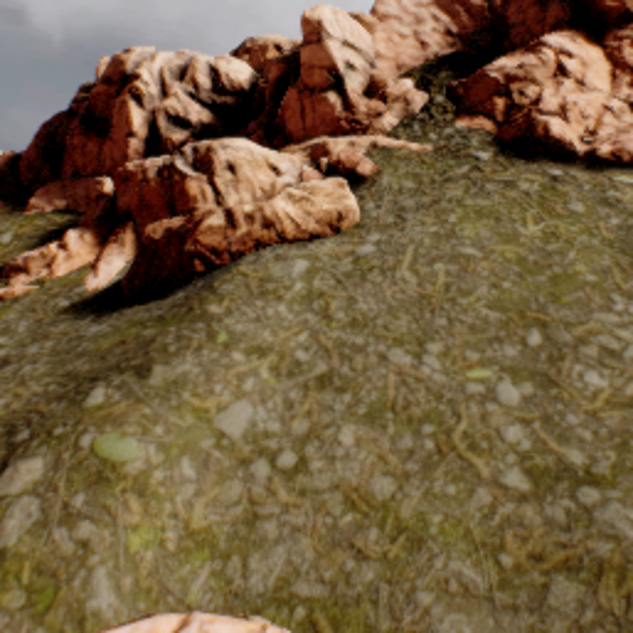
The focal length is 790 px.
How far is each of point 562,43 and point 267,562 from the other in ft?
120

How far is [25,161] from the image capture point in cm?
5703

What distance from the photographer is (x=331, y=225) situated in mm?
36555

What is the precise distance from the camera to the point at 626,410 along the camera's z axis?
2557 centimetres

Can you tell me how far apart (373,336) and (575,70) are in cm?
2476

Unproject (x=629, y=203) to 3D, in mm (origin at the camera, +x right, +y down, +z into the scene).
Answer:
(15146, -5563, 37193)

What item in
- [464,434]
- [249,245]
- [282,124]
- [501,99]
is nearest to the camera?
[464,434]

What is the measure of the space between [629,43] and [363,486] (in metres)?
34.7

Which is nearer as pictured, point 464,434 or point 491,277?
point 464,434

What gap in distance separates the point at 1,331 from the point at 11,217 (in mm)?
18506

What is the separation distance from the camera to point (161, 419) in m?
26.1

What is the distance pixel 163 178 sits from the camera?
44172 millimetres

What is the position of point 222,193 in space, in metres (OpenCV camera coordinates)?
(-5.14, -6.98, 43.27)

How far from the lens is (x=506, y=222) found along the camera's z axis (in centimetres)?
3622

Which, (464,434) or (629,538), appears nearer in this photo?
(629,538)

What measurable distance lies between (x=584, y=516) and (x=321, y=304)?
12814 millimetres

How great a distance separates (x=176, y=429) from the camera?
25816mm

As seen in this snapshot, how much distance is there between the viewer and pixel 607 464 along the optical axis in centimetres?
2373

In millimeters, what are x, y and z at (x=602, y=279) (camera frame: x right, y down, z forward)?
(11653, -1651, 32015)

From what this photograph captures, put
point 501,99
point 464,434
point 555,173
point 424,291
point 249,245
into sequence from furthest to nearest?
point 501,99 → point 555,173 → point 249,245 → point 424,291 → point 464,434

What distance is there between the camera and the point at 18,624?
20.9m

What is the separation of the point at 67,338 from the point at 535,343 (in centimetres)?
1867

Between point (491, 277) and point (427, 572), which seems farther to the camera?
point (491, 277)
